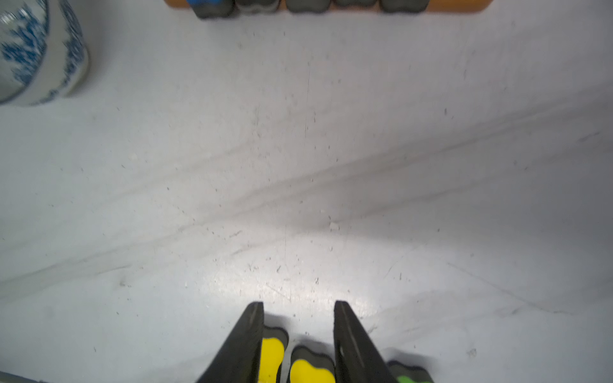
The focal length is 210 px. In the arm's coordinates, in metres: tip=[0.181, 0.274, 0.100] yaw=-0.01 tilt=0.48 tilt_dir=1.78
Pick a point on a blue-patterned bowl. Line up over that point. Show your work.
Blue-patterned bowl: at (43, 51)
Spot straight below the gripper: (311, 253)
Gap right in the image ≈ -0.203 m
Gap up in the image ≈ 0.149 m
Image right, in the arm's axes = (cos(yaw), sin(yaw)) = (cos(-0.01), sin(-0.01)) = (1.000, -0.010)
Image up, in the arm's axes = (-sin(yaw), cos(yaw)) = (0.010, 1.000)
Move = gap right * image right + gap up * image up = -0.203 * (1.000, -0.010) + 0.149 * (0.010, 1.000) = (-0.202, 0.151) m
Goal = tip + move = (0.181, 0.274) + (-0.202, 0.151) = (-0.021, 0.425) m
Length of the move = sqrt((-0.202)^2 + 0.151^2) = 0.252 m
Lined up already (within 0.02 m)? 0.252 >= 0.02, so no
